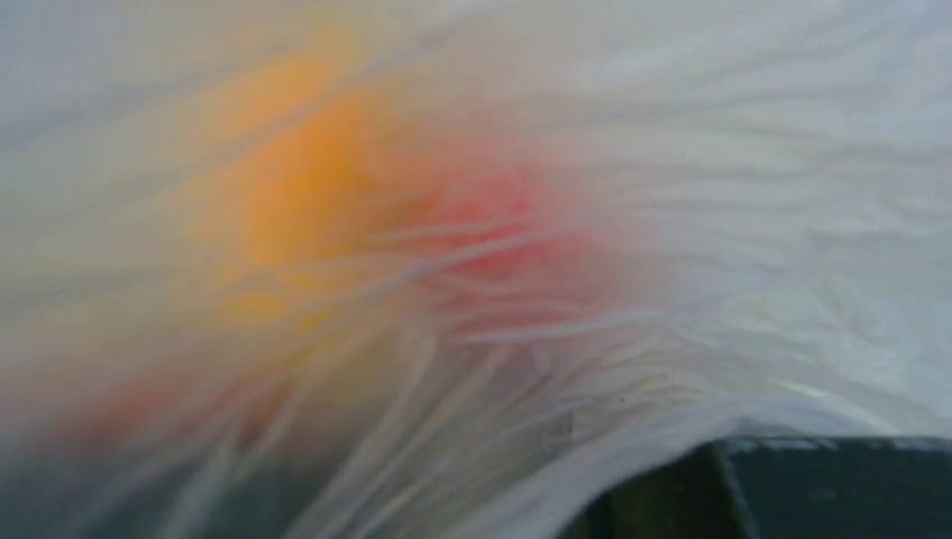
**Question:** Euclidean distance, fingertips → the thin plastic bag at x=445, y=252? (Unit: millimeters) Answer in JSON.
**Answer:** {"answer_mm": 40}

